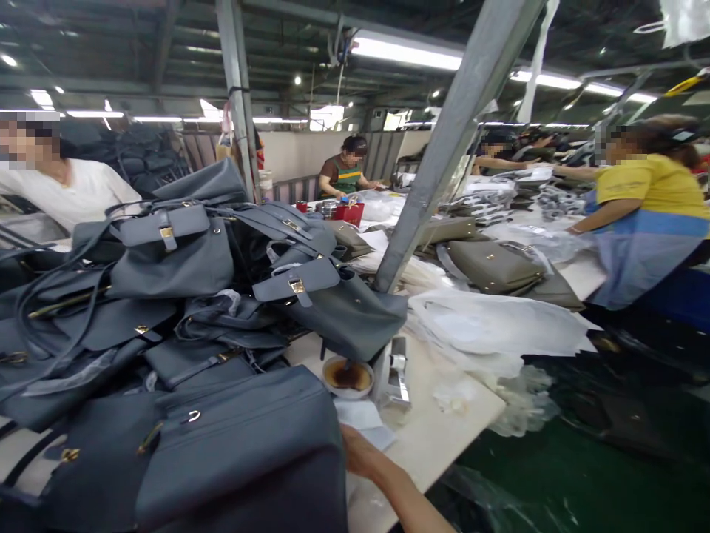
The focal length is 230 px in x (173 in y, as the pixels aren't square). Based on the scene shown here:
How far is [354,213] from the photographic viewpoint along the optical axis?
1.22 metres

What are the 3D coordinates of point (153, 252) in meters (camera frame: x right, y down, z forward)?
(-0.467, -0.045, 0.446)

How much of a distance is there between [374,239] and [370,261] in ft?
0.61

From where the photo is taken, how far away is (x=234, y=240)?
21.87 inches

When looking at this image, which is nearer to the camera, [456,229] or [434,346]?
[434,346]

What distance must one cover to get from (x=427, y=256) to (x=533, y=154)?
295.2cm

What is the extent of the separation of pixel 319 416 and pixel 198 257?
436mm

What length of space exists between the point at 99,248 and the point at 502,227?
5.925ft

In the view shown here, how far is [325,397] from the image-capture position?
0.32m

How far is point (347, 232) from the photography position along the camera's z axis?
93.1 centimetres

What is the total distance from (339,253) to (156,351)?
1.766 ft

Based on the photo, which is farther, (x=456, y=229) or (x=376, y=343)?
(x=456, y=229)

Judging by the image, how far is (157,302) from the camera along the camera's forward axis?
0.51m

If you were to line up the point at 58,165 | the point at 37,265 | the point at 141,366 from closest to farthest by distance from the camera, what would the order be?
the point at 141,366 < the point at 37,265 < the point at 58,165

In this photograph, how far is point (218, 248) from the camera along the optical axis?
47.4 cm

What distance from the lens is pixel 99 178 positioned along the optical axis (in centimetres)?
85.2

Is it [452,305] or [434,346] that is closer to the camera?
[434,346]

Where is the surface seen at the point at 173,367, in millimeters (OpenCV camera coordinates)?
(-343, 261, 378)

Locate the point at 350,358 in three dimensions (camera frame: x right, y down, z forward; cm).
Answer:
(-1.4, 28.7, 56.9)

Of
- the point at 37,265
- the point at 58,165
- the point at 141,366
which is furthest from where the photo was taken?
the point at 58,165

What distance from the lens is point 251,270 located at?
2.089ft

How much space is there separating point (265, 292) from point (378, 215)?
1316mm

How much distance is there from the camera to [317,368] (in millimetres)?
574
